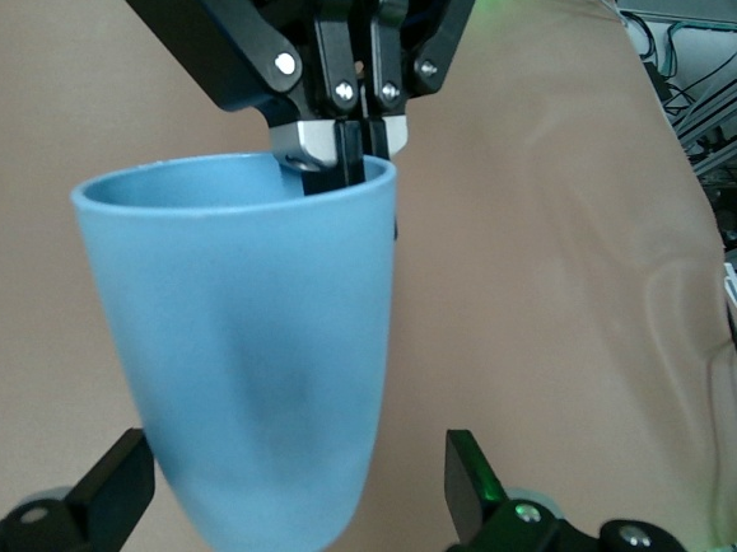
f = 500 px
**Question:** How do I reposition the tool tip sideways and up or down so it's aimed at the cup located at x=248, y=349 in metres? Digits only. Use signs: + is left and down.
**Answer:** 0.010, -0.043

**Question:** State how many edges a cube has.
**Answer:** A cube has 12 edges.

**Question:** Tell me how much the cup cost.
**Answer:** Can't tell from the photo.

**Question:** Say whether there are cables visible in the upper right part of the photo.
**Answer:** Yes, there are cables in the upper right.

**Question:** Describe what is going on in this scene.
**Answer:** A black robotic gripper reaches in from the top and holds a light blue cup by its rim. Two black fingers of another gripper show at the bottom of the view. Behind them is a plain tan surface, with cables and metal parts visible in the upper right.

